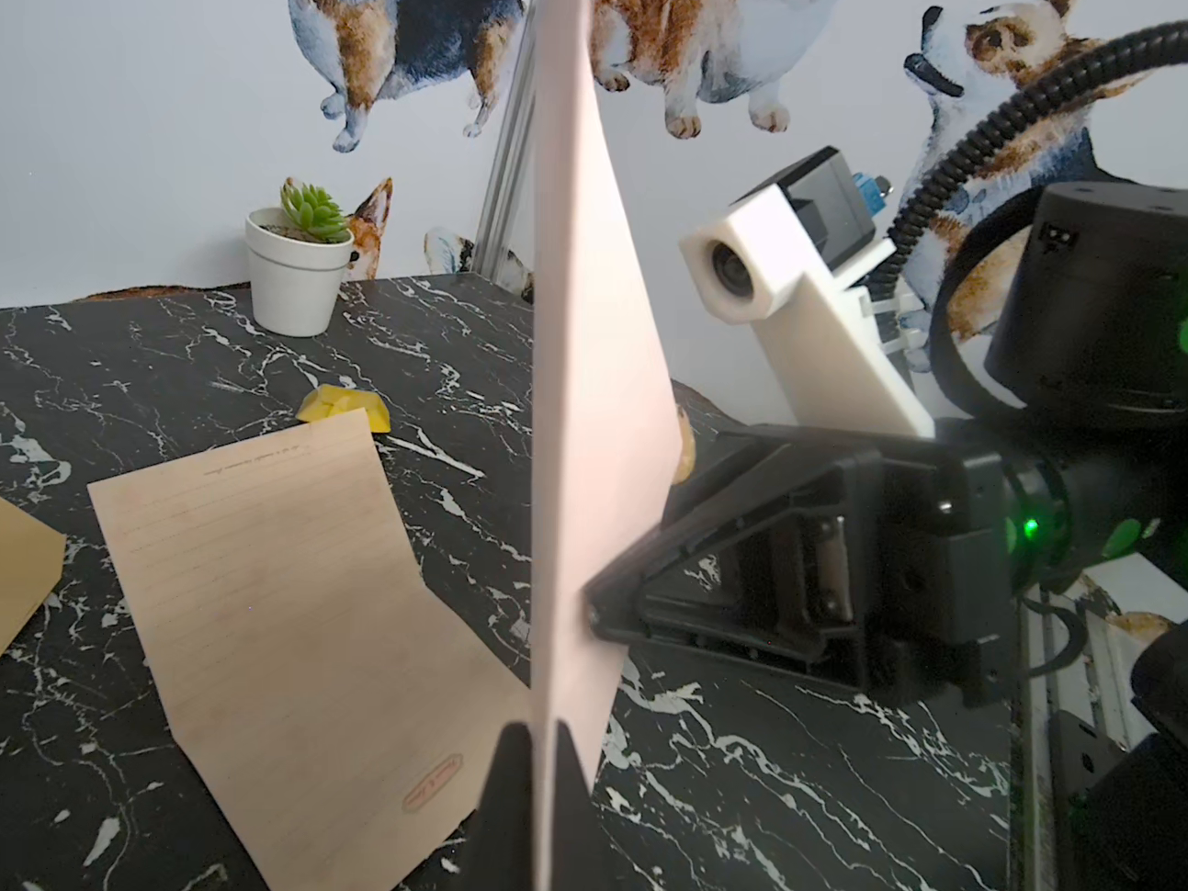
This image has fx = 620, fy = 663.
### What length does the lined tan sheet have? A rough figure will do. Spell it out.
one hundred ninety millimetres

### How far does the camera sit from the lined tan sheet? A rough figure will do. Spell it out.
two hundred ninety-three millimetres

